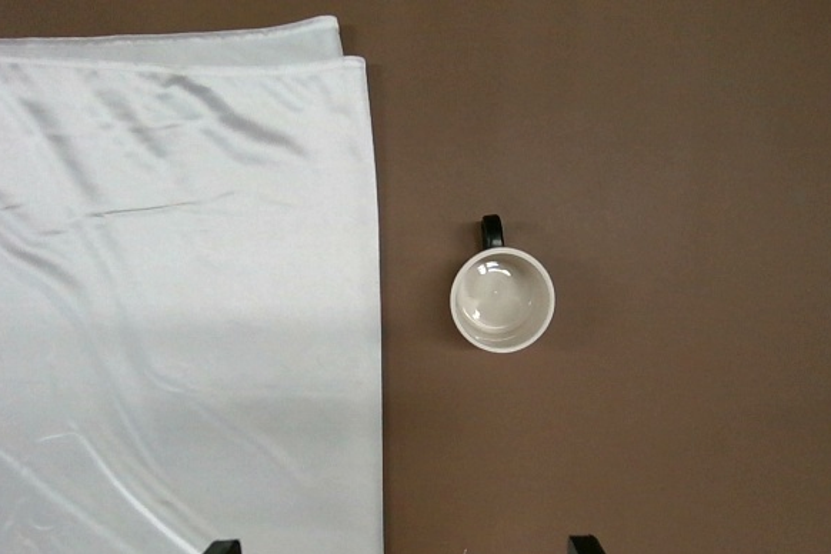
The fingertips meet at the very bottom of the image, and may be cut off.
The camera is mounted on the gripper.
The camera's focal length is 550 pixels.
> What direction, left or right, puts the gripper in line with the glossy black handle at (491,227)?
Right.
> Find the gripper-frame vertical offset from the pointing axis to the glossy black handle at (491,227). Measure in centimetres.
Up 12.8 centimetres.
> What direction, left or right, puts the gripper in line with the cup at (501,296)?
Right.
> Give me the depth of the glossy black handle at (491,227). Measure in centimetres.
About 52.5 centimetres.
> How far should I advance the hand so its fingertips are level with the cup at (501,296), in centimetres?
About 42.7 centimetres.
